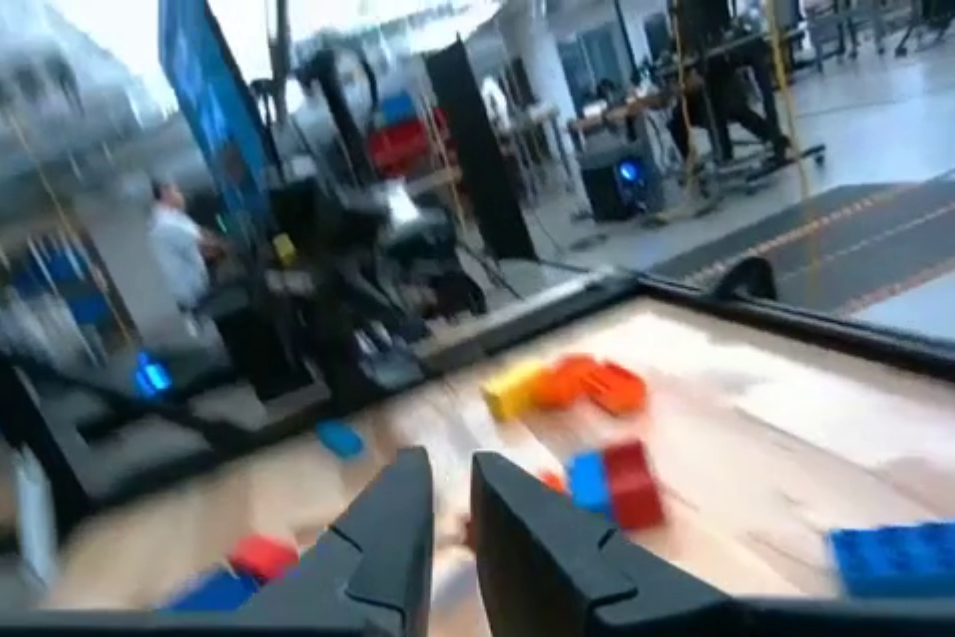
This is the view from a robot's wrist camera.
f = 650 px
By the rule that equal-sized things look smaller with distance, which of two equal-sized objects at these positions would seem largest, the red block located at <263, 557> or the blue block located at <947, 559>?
the blue block

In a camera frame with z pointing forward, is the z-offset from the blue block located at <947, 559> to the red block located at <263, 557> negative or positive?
positive

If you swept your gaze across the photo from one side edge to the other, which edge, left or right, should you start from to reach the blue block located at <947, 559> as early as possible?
right

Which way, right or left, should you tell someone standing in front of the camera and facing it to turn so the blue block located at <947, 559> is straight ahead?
left

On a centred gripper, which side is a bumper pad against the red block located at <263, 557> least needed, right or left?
right

